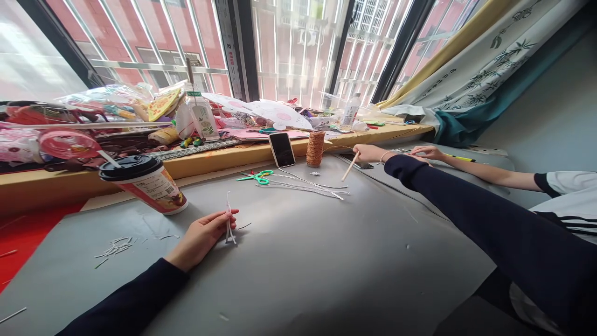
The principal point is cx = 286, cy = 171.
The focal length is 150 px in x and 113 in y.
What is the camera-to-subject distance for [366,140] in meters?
0.75

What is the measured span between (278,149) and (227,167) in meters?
0.21

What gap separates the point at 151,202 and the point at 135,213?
137 mm

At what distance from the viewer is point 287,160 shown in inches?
22.89

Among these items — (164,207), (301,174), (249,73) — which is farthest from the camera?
(249,73)

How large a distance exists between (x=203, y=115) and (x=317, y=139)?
16.71 inches

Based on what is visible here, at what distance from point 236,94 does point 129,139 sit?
27.43 inches

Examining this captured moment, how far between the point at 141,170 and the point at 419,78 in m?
1.69

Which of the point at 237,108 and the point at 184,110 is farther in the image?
the point at 237,108

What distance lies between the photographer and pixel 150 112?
2.113 ft

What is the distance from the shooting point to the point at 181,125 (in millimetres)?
516

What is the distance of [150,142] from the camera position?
0.54 m

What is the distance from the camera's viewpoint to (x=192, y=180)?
0.51 metres

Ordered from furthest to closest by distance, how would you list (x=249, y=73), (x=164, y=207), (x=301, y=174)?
(x=249, y=73)
(x=301, y=174)
(x=164, y=207)

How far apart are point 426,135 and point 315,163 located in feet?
3.68

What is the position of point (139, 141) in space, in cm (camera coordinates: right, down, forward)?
(-53.1, -14.4, 53.1)

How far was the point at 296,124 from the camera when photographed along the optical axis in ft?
2.42

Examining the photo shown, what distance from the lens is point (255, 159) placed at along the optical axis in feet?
1.87

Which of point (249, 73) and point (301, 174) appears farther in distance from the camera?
point (249, 73)

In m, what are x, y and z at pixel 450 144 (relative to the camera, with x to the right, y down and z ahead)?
(1.216, -0.270, 1.099)

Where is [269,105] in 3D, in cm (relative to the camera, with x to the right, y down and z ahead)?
(-9.7, -46.3, 77.6)

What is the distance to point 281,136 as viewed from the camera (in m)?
0.54

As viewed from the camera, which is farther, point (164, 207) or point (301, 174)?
point (301, 174)
